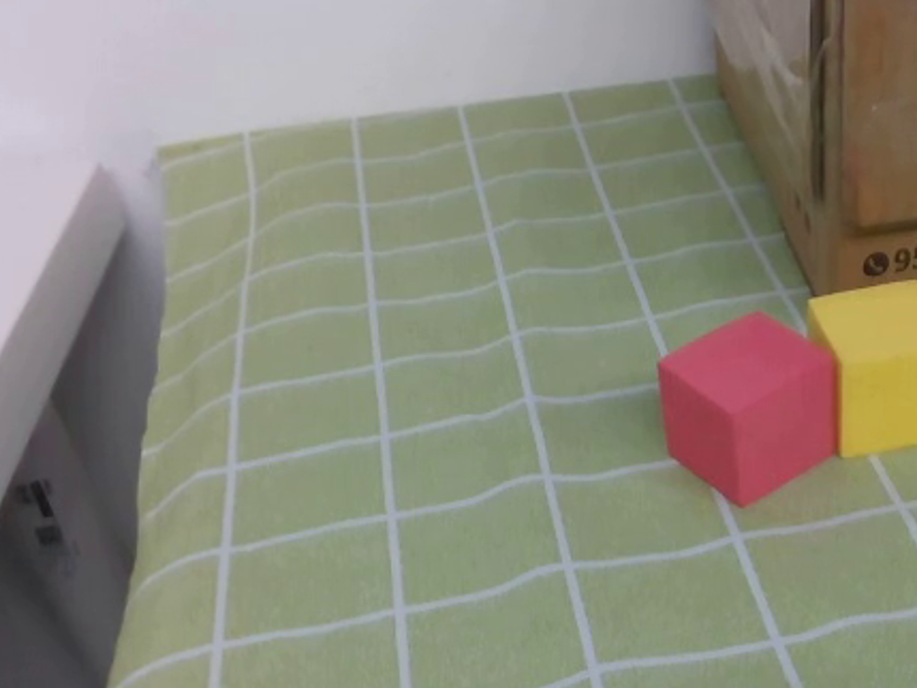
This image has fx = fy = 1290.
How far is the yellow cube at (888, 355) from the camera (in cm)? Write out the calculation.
True size ≈ 4.8 cm
Edges: (873, 287), (908, 445)
Size in the image = √((908 - 873)² + (445 - 287)²) = 162 px
Distance from the camera = focal length × true size / size in the image = 1290 × 4.8 / 162 = 38.2 cm
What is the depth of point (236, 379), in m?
0.448
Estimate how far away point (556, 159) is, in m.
0.551
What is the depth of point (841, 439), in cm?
38.0
